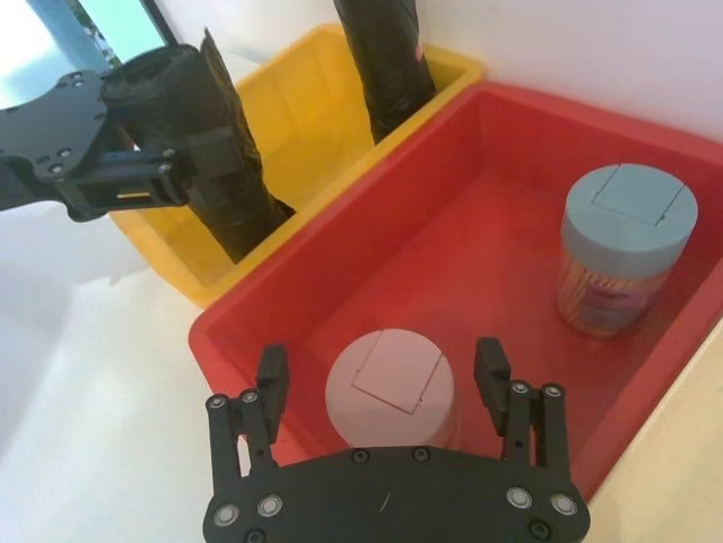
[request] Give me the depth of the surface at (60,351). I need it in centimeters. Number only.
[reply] 33.8
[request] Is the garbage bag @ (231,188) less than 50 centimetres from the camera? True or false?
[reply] true
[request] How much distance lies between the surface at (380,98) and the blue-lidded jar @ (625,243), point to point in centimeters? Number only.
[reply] 18.5
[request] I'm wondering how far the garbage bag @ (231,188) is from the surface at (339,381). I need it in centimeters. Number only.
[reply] 12.0
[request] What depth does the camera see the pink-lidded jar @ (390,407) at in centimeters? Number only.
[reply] 16.8
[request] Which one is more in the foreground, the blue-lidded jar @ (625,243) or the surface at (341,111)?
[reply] blue-lidded jar @ (625,243)
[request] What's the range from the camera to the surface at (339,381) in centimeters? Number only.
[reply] 17.6
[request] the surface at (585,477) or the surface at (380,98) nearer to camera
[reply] surface at (585,477)
